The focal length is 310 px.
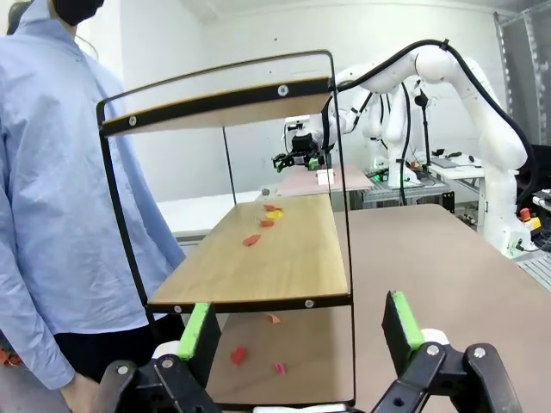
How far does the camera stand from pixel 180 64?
2.627m

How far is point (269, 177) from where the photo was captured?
11.898 feet

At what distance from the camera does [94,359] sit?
43.3cm

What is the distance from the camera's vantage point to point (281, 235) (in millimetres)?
432

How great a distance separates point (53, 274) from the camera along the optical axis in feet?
1.209

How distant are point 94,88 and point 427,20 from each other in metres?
3.907

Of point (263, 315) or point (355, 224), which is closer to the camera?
point (263, 315)

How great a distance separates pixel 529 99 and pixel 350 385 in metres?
4.060

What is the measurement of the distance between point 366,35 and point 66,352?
149.52 inches

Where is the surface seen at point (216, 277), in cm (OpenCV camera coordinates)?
(-6.4, 7.2, 33.0)

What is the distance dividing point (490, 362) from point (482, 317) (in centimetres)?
43.3

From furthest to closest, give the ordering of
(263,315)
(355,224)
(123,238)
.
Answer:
(355,224) > (263,315) > (123,238)

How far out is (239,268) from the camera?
13.54 inches

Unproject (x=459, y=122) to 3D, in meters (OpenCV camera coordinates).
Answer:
(2.246, -1.084, 3.248)

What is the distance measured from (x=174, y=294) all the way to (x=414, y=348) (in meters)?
0.261

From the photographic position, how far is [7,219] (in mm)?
311

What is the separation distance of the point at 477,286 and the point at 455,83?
2.006 ft

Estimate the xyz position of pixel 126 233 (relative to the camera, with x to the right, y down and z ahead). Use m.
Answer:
(-0.144, 0.022, 0.278)

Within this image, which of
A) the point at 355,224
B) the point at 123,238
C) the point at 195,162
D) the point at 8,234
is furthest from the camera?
the point at 195,162

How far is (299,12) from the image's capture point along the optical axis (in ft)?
10.170

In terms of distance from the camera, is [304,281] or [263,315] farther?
[263,315]

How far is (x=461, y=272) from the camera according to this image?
21.43 inches
